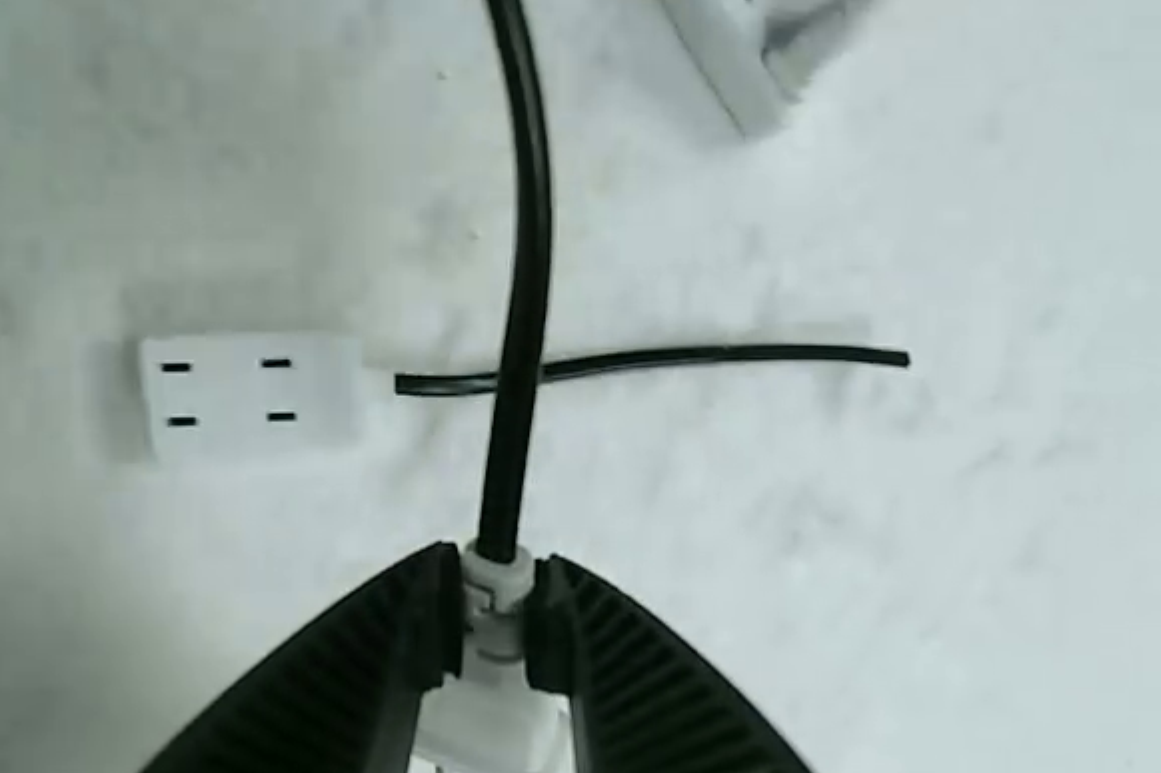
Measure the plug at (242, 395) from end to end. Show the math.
Actual span: about 5.0 cm
Endpoints: (144, 402), (361, 387)
Apparent span = sqrt((361 - 144)^2 + (402 - 387)^2) = 218 px
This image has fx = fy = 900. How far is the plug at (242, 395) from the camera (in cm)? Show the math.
Distance from the camera = focal length * actual span / apparent span = 900 * 5.0 / 218 = 20.6 cm
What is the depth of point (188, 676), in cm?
21.6
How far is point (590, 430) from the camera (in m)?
0.222
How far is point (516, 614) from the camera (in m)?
0.136
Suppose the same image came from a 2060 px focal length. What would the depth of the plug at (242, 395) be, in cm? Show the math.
Distance from the camera = focal length * actual span / apparent span = 2060 * 5.0 / 218 = 47.2 cm
